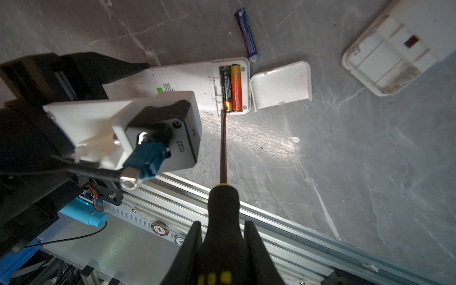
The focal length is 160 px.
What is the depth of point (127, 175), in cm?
6.6
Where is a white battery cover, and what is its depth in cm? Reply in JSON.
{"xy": [281, 83], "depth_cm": 16.4}
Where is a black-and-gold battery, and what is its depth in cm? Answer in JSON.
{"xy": [225, 86], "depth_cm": 16.9}
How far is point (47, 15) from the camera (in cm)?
19.7
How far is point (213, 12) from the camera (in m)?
0.154
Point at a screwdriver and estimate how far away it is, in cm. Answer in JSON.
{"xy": [223, 148], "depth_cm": 14.0}
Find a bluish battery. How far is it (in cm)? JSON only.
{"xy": [246, 37], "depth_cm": 15.2}
